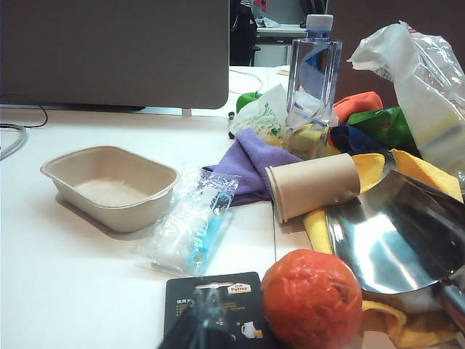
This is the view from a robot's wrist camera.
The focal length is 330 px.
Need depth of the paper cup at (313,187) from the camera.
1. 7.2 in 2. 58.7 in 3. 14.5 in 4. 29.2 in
3. 14.5 in
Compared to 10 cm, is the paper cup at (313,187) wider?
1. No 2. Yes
1. No
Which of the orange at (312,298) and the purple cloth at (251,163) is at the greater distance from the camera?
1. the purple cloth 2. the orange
1. the purple cloth
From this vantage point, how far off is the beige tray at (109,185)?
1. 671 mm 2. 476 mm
2. 476 mm
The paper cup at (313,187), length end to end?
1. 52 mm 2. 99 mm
2. 99 mm
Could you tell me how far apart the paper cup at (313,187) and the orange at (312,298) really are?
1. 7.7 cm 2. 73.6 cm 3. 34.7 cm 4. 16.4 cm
4. 16.4 cm
